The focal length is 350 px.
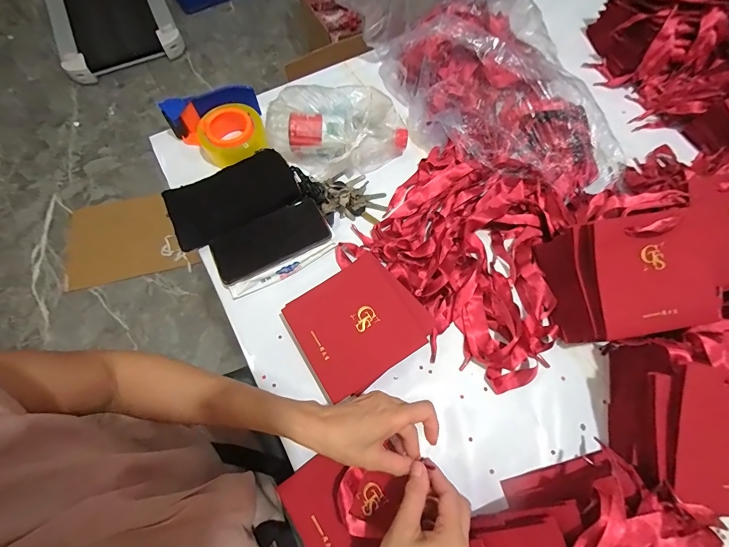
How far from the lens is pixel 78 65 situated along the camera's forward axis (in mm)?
1792

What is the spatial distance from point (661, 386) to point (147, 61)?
2298 mm

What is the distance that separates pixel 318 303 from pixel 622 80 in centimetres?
68.4

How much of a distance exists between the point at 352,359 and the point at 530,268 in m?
0.28

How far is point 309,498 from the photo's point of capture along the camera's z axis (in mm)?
406

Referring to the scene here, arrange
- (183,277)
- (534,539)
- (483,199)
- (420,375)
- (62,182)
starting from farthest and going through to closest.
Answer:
(62,182), (183,277), (483,199), (420,375), (534,539)

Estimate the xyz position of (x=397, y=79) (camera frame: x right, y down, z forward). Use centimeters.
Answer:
(6.2, -36.4, 65.8)

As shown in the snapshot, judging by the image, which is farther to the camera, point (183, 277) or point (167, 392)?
point (183, 277)

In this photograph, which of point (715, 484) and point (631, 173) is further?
point (631, 173)

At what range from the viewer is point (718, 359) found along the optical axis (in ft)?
1.15

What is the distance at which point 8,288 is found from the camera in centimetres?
138.8

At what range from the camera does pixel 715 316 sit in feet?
1.37

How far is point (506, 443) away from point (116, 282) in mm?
1523

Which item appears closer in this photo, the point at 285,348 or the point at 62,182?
the point at 285,348

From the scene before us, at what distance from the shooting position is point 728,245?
43.4 centimetres

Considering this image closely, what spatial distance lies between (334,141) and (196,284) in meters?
1.08

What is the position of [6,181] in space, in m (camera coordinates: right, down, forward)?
(-1.570, -0.405, 1.540)

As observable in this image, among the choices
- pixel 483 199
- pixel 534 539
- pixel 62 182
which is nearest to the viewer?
pixel 534 539

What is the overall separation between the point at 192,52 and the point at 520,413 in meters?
2.15

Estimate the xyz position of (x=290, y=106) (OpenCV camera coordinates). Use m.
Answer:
(-0.118, -0.267, 0.561)

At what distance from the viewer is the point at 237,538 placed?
348 mm

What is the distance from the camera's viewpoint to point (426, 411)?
1.166 feet

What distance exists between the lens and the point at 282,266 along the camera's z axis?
0.51 metres
